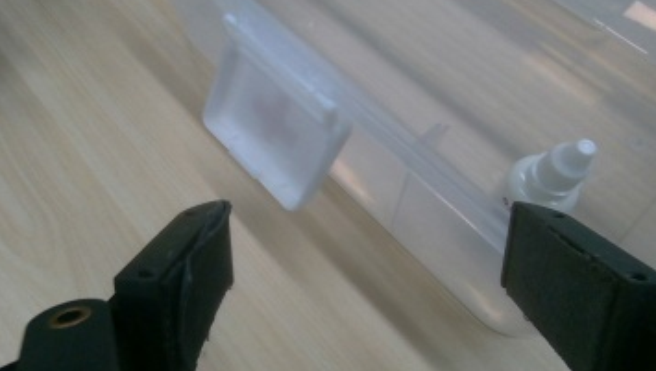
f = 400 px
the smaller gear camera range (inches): not in the image
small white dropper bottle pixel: (553, 172)
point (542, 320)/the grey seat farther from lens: no grey seat visible
